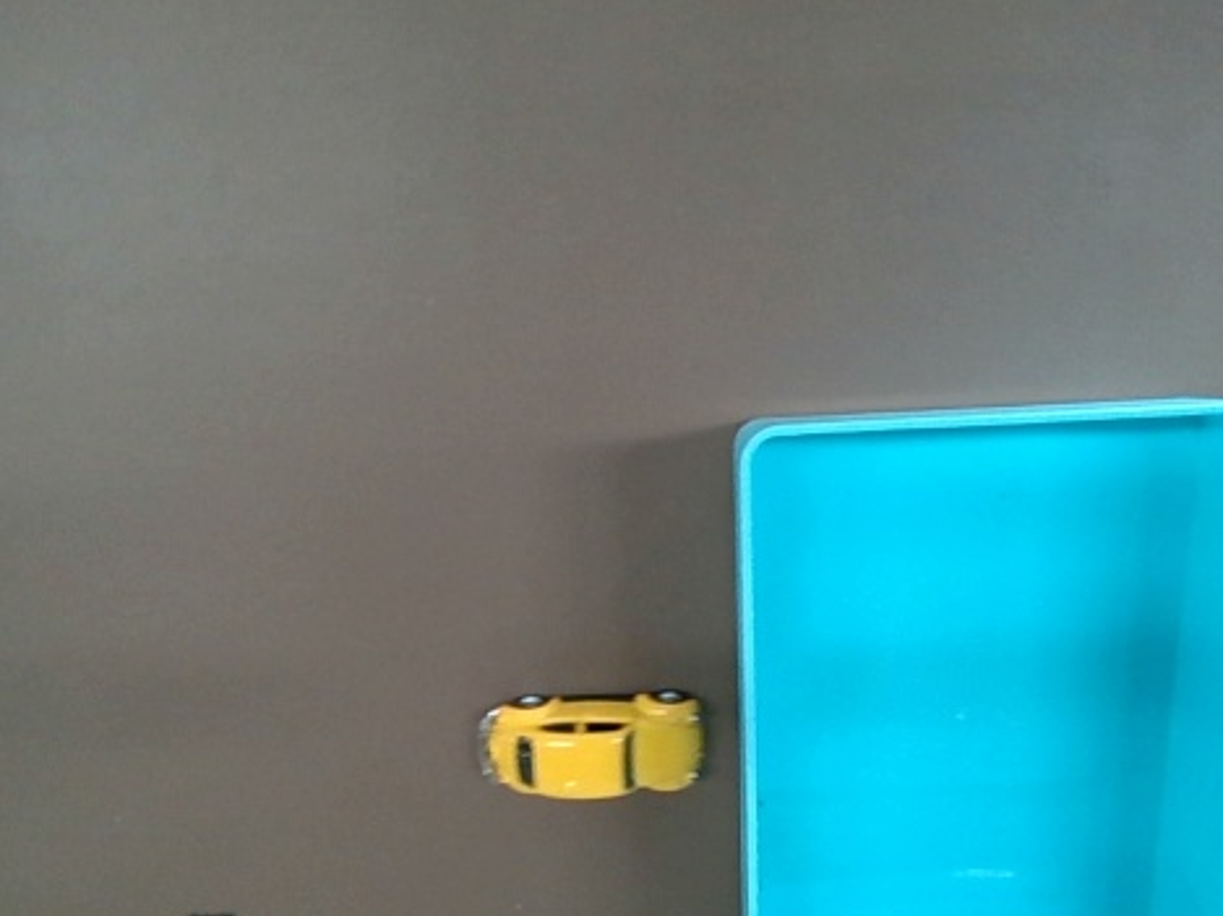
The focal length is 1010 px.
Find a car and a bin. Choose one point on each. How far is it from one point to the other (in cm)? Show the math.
Car: at (593, 742), depth ≈ 47.5 cm
Bin: at (997, 703), depth ≈ 50.9 cm
Difference in the image plane ≈ 20.4 cm
Depth difference = 50.9 - 47.5 = 3.4 cm
Distance = sqrt(difference in the image plane^2 + depth difference^2) = sqrt(20.4^2 + 3.4^2) = 20.7 cm
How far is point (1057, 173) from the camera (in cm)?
44.4
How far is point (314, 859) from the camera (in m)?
0.533
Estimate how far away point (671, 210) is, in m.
0.448
